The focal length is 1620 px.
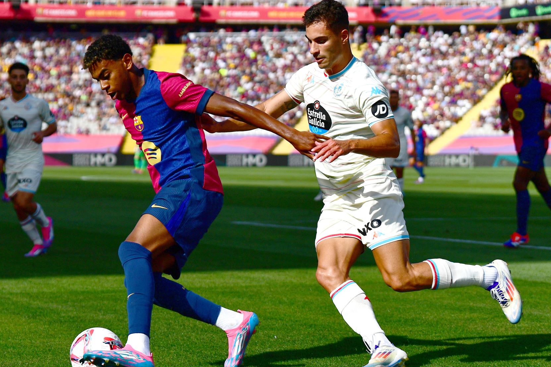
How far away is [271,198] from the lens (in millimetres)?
38780

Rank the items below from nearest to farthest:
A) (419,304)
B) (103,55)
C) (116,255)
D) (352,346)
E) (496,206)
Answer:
(103,55) < (352,346) < (419,304) < (116,255) < (496,206)

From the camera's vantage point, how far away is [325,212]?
9.65 metres

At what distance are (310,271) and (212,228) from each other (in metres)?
8.96

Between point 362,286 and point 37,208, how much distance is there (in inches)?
251

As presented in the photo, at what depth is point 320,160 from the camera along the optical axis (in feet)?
26.7

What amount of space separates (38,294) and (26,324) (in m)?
2.65

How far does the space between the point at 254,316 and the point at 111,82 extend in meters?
1.61

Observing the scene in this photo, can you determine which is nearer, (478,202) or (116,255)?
(116,255)

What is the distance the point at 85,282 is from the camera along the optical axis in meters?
15.6

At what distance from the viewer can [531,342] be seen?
10.5 metres

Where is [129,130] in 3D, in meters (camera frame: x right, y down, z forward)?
(-0.84, -0.30, 9.31)

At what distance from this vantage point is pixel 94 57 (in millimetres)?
8676

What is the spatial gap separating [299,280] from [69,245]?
6.78 m

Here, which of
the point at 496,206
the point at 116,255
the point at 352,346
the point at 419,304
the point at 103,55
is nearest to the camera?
the point at 103,55

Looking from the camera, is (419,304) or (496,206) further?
(496,206)

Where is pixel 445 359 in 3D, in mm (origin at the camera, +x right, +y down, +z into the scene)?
(997, 1034, 9542)

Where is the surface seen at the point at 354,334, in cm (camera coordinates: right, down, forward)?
(55, 104, 1120)

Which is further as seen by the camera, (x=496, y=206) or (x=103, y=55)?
(x=496, y=206)

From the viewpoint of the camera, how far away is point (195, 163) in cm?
917

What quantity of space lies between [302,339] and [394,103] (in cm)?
1796

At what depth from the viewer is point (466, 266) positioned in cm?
972

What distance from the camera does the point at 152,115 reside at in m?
9.06
